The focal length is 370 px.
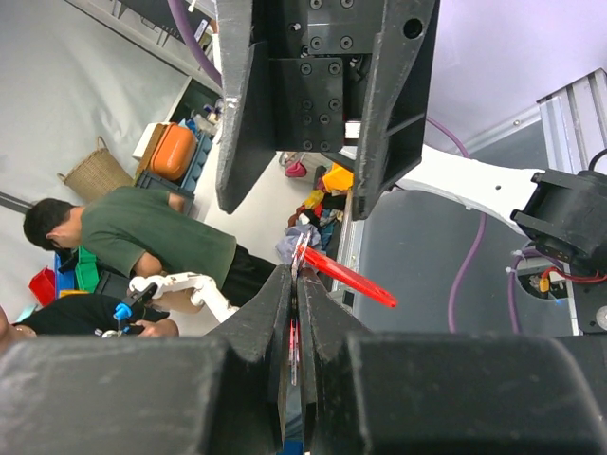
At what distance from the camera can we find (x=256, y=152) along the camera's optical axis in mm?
179

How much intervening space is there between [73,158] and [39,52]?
0.70m

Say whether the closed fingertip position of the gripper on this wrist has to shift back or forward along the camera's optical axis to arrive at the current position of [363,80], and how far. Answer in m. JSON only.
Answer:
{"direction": "forward", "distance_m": 0.048}

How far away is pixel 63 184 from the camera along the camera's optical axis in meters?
2.16

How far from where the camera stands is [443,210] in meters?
0.71

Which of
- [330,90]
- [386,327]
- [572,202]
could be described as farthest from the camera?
[386,327]

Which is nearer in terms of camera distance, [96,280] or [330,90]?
[330,90]

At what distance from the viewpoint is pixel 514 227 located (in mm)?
422

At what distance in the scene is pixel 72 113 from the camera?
229.1 cm

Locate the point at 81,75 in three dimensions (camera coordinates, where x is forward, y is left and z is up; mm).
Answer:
(2375, 1418, 970)

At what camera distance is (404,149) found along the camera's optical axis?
0.19 m

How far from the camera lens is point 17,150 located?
2.07m

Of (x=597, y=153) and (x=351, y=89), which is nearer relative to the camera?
(x=351, y=89)

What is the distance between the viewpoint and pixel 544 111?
0.60 metres

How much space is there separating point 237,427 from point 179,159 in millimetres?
2418

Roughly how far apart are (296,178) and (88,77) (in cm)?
154.5

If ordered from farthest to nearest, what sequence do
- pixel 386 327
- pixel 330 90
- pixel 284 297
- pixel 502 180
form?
pixel 386 327 > pixel 502 180 > pixel 330 90 > pixel 284 297

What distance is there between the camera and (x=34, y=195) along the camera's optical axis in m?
2.06

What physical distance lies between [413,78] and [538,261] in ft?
1.46

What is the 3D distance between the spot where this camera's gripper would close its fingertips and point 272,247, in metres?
2.43

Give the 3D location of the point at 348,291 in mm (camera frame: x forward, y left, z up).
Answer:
(824, -104, -144)

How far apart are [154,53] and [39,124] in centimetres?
96.7

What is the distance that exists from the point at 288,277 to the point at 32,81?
9.066 ft

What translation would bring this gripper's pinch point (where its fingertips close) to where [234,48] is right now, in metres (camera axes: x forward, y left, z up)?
(0.015, 0.027, 0.097)

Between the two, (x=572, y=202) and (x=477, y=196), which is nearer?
(x=572, y=202)

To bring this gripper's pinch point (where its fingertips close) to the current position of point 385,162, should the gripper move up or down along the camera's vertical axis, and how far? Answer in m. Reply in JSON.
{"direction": "up", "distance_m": 0.048}

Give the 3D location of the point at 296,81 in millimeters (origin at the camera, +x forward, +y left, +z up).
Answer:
(195, 3, 75)
